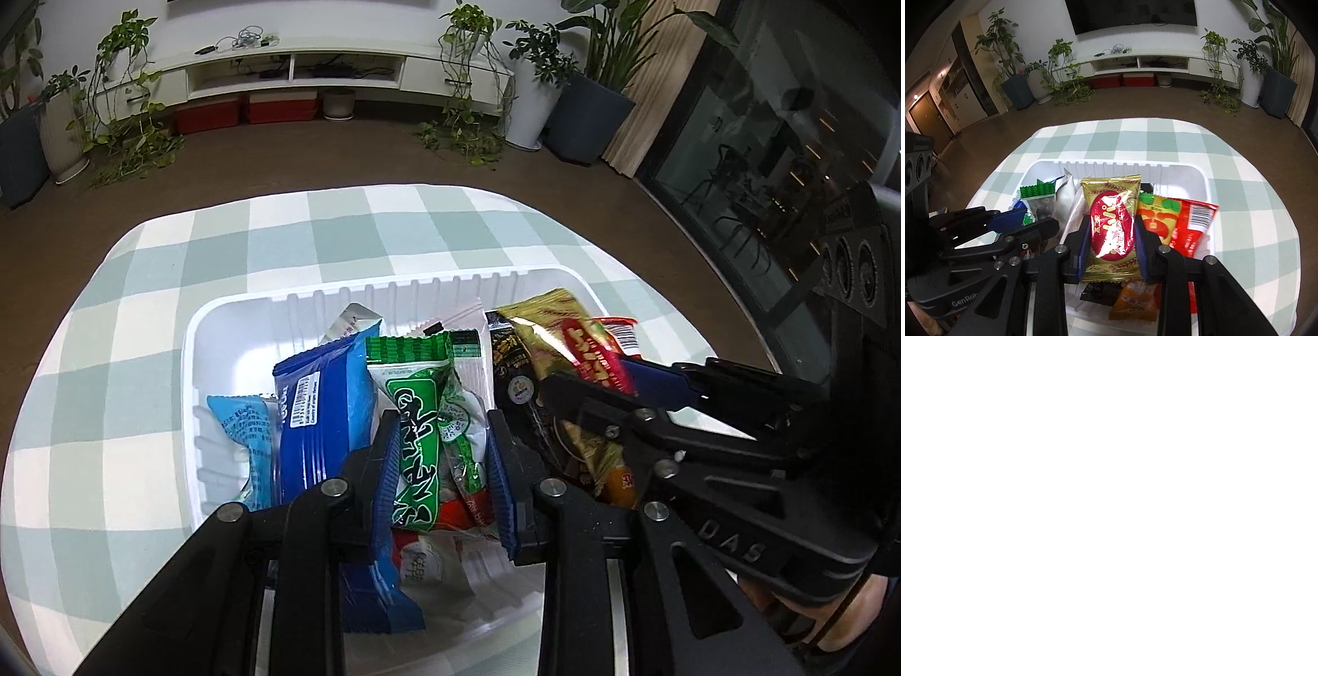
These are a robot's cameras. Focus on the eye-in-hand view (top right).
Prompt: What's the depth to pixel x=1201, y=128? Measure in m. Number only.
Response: 0.28

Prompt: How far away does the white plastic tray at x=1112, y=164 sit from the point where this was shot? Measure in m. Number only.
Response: 0.22

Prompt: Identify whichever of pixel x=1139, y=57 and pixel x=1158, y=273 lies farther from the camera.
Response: pixel x=1139, y=57

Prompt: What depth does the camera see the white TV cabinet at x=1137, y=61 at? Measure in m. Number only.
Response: 1.38

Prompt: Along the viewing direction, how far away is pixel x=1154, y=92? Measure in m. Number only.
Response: 1.56

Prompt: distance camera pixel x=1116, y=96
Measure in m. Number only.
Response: 1.65

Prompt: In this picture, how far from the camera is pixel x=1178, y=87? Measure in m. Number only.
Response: 1.58

